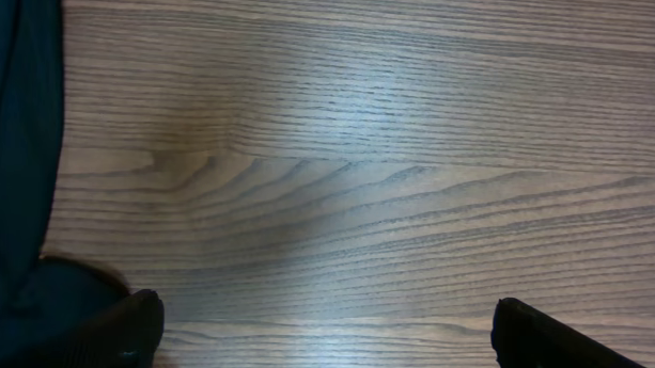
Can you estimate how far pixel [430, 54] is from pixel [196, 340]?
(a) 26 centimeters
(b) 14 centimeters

a

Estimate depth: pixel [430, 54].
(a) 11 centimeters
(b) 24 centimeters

b

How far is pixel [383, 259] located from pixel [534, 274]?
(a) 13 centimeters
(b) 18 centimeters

a

